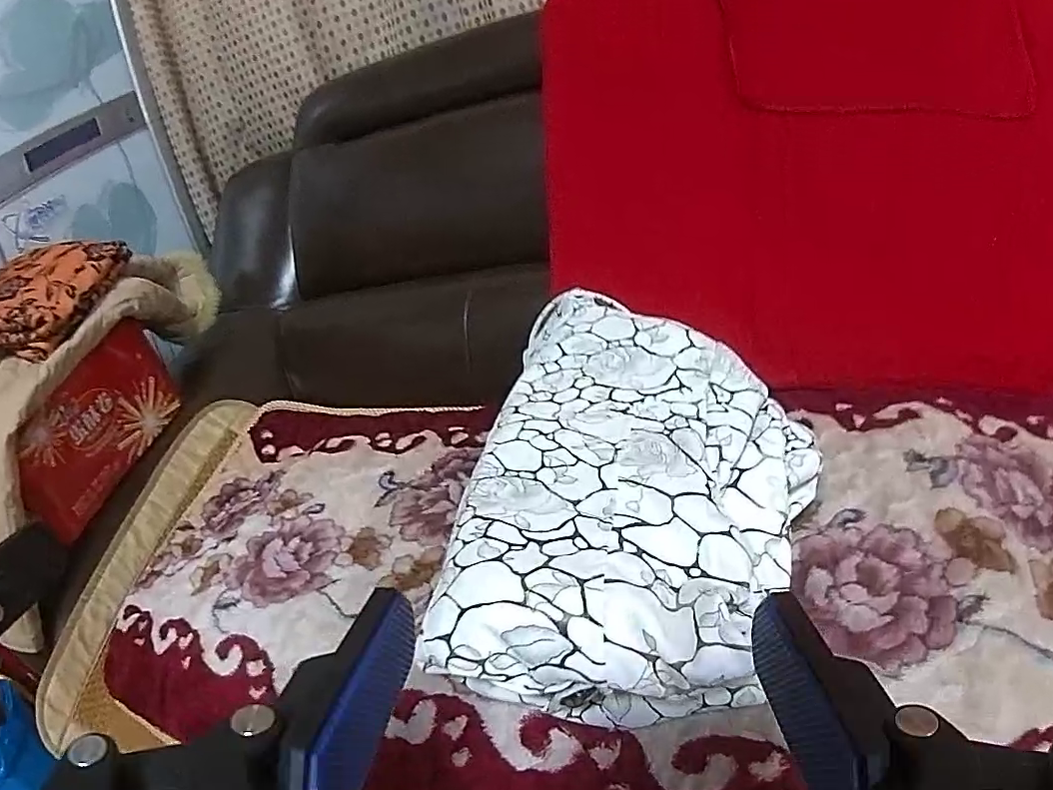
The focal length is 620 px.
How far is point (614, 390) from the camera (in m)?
0.478
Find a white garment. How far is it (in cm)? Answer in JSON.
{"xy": [641, 478], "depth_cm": 39.1}
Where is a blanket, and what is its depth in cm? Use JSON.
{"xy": [874, 172], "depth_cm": 56.7}
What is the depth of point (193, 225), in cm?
109.2
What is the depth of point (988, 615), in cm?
31.8
